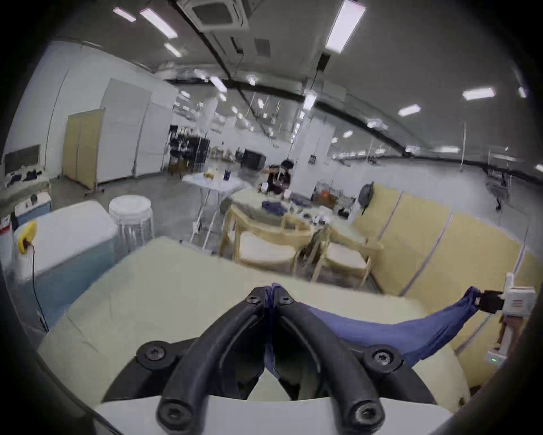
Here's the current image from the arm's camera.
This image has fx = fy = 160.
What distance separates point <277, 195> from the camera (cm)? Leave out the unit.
275.0
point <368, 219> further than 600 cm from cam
No.
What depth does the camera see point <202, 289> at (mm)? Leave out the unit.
590
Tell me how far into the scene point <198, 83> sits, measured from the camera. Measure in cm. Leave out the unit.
468.3
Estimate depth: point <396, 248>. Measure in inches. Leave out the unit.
66.6
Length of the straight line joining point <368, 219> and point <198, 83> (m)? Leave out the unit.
7.635
